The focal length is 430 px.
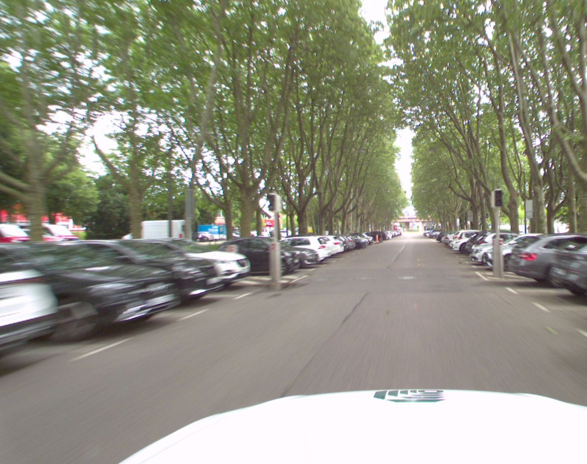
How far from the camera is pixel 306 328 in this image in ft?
22.7

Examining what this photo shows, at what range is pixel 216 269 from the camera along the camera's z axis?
11069 mm

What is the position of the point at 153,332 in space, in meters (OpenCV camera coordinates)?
(-2.15, 1.63, 7.91)

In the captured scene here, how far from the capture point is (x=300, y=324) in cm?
735

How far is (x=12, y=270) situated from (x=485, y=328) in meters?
6.38

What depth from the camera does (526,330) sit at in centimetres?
563

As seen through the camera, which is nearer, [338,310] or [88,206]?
[338,310]

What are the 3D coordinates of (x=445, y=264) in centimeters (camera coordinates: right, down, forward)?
(693, 145, 1831)

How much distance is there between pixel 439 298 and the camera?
8.93m

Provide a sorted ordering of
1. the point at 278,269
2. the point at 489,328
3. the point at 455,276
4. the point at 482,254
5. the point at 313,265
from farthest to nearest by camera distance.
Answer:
the point at 313,265 > the point at 482,254 > the point at 278,269 > the point at 455,276 > the point at 489,328

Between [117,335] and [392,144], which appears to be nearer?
[117,335]

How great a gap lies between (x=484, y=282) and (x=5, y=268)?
34.1 feet

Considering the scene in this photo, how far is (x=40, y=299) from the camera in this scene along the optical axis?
6629 mm

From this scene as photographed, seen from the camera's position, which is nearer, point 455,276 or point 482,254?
point 455,276

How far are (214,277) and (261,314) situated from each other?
265 centimetres

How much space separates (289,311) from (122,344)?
2.79 metres

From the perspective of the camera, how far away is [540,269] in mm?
10231

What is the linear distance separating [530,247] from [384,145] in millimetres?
49692

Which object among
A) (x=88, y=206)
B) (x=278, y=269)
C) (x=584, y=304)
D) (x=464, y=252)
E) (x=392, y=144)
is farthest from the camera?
(x=392, y=144)

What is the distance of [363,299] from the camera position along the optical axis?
9.43m

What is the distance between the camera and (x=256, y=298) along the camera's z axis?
11.0 m

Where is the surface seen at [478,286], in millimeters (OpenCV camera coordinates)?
(4922, 1443, 10588)

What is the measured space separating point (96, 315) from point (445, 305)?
6024mm
